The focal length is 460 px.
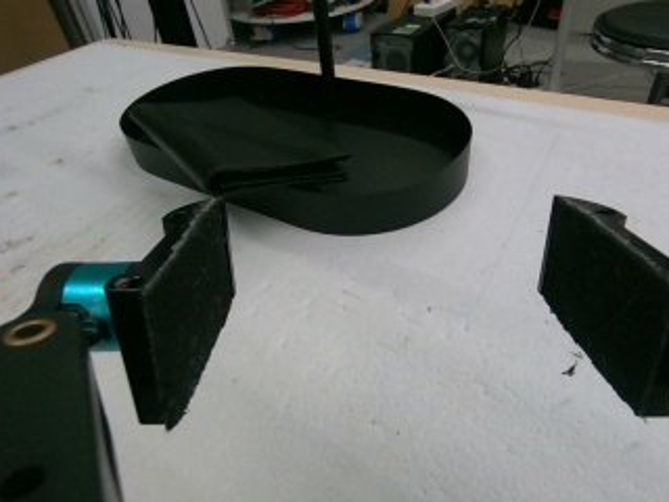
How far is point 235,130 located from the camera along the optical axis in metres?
0.307

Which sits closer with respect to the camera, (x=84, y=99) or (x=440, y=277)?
(x=440, y=277)

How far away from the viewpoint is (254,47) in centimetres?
272.8

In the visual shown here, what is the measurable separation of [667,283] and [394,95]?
1.062 ft

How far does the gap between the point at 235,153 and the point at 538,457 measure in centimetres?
21.2

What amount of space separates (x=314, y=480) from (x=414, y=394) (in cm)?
5.3

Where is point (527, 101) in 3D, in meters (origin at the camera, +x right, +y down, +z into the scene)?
(0.170, -0.131, 0.390)

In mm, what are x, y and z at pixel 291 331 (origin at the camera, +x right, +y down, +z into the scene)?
(-21, 40, 225)

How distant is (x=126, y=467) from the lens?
18.2cm

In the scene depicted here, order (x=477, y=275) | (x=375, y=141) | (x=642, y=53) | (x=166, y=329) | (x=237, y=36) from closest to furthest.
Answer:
1. (x=166, y=329)
2. (x=477, y=275)
3. (x=375, y=141)
4. (x=642, y=53)
5. (x=237, y=36)

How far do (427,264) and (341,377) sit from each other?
0.084 metres

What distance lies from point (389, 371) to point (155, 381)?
0.466ft

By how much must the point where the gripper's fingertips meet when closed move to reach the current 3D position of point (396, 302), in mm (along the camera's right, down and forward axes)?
(19, 20, 120)

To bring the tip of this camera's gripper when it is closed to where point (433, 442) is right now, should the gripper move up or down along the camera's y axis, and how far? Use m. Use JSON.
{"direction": "down", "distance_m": 0.068}

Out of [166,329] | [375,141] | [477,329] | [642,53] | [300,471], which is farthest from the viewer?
[642,53]

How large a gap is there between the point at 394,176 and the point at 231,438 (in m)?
0.204

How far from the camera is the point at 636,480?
15.6 cm

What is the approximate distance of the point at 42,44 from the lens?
1.736m

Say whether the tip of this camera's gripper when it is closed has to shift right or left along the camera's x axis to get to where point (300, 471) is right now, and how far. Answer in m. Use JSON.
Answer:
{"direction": "left", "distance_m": 0.026}

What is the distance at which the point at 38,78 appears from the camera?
58.6 cm

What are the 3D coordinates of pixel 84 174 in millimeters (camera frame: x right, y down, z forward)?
(-201, -62, 372)

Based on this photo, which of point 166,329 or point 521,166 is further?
point 521,166

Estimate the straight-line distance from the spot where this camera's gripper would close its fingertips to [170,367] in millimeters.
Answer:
55

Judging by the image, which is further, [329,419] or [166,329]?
[329,419]

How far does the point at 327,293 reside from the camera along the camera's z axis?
24.2 cm

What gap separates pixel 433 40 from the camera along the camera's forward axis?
62.85 inches

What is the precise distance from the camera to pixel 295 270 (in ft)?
0.848
